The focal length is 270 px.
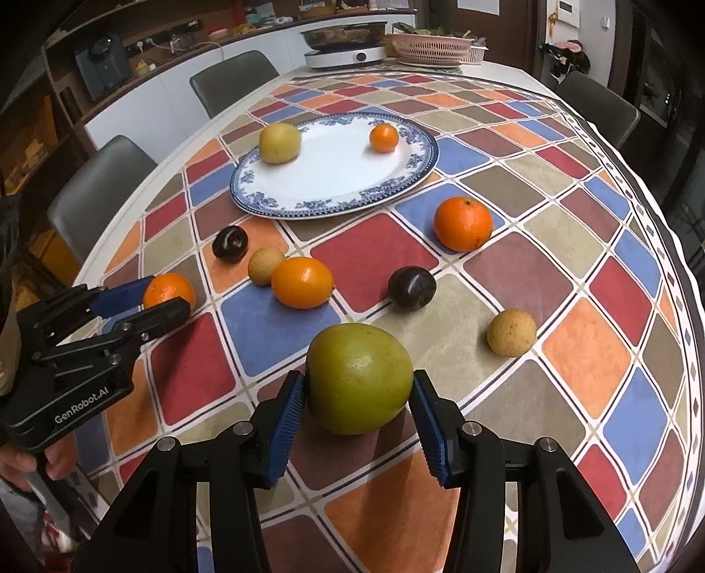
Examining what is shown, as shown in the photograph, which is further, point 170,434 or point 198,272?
point 198,272

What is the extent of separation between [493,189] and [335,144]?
0.589ft

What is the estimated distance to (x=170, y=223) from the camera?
0.250m

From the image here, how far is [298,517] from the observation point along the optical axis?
0.107m

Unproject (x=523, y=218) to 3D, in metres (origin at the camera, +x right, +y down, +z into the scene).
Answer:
(0.140, -0.072, 0.190)

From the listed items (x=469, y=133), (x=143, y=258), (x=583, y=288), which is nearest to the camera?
(x=583, y=288)

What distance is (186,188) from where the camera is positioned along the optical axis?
28.8 centimetres

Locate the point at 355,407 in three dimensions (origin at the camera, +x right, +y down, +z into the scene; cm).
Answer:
(0.0, 3.9, 9.6)

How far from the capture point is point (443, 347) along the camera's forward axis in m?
0.147

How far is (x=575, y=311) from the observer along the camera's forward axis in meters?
0.144

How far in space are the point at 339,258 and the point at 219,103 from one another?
0.847 metres

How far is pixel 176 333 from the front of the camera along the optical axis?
173 mm

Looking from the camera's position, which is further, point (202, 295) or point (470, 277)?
point (202, 295)

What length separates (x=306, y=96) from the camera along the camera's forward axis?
0.420 metres

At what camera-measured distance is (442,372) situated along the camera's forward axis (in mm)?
140

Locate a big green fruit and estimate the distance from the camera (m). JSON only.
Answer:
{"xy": [359, 376], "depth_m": 0.096}

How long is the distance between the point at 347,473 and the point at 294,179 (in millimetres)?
249

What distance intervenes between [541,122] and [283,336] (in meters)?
0.507
